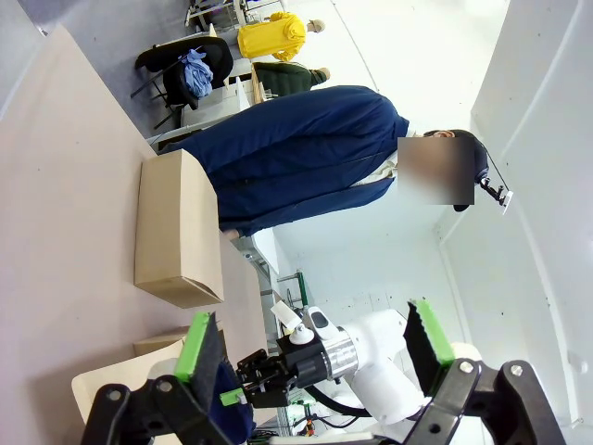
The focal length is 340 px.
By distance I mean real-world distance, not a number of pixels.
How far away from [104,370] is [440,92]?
3.797 metres

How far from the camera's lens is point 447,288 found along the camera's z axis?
3.644m

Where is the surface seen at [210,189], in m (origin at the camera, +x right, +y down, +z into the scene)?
(-0.176, -0.078, 0.673)

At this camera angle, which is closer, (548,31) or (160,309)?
(160,309)

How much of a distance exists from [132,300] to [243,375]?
0.211m

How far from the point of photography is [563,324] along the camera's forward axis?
1.937 m

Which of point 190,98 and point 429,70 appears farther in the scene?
point 429,70

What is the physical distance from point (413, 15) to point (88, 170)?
341.5 centimetres

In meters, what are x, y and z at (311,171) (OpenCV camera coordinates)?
(0.041, -0.150, 0.887)

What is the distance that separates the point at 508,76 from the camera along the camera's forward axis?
7.786 feet

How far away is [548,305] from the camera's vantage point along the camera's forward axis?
2.148 m

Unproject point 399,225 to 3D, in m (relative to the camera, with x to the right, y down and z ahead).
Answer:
(1.249, -0.020, 3.927)

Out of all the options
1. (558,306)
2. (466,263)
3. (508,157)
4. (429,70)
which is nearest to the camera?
(558,306)

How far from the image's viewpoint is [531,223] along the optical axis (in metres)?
2.375

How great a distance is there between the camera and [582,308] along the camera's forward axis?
1.736 m

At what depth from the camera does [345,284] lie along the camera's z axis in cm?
392.3

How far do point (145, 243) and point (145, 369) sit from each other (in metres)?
0.231

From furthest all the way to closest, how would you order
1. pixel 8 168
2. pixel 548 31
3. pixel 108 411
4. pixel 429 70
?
1. pixel 429 70
2. pixel 548 31
3. pixel 8 168
4. pixel 108 411

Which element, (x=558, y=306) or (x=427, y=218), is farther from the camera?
(x=427, y=218)

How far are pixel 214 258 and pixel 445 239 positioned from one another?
403.0 cm

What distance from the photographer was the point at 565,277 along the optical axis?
194.9 centimetres

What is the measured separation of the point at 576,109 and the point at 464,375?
2552mm

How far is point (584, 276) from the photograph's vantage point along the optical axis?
173.3cm
